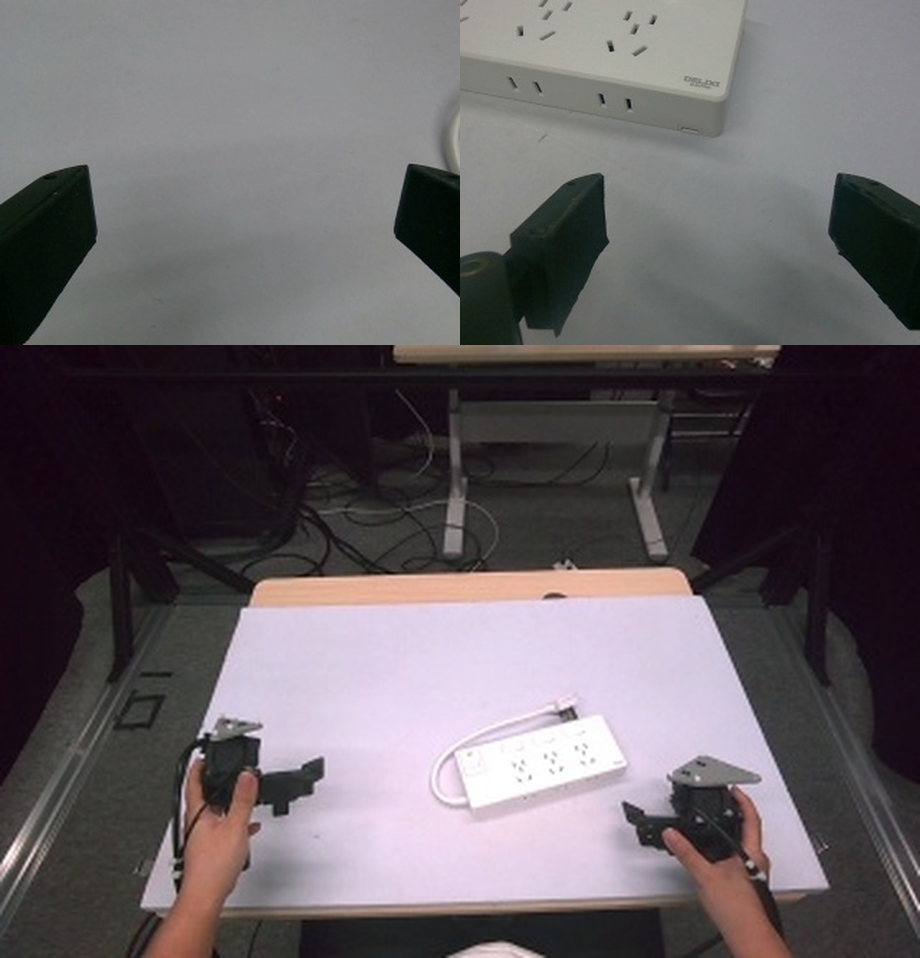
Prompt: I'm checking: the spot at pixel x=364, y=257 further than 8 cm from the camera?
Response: yes

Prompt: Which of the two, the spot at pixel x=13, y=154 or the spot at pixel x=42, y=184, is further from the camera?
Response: the spot at pixel x=13, y=154

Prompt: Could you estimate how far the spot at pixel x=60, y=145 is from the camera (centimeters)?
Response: about 17 cm

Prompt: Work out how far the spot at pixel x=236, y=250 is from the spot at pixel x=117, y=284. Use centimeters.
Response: about 6 cm

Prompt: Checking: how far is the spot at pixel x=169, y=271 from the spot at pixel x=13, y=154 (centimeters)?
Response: about 10 cm

